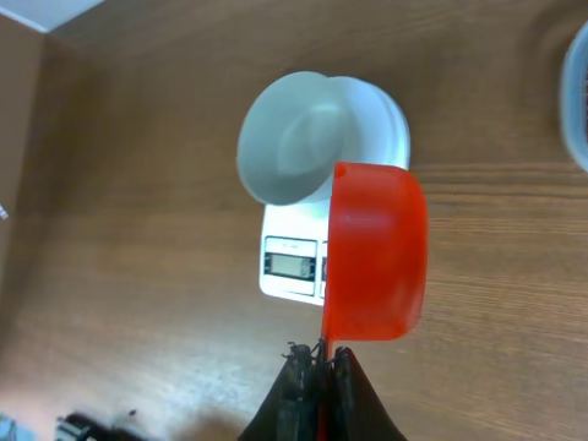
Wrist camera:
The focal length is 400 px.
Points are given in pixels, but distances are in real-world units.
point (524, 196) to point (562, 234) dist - 4.0 cm
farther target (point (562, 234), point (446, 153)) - Point (446, 153)
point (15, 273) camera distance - 85.7 cm
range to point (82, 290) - 68.6 cm
